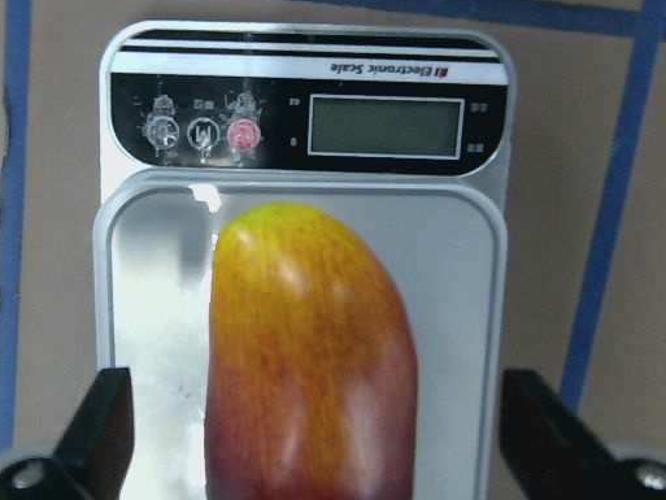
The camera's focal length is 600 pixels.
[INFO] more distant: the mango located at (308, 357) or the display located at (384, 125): display
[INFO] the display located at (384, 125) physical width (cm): 2
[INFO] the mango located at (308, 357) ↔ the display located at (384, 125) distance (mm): 99
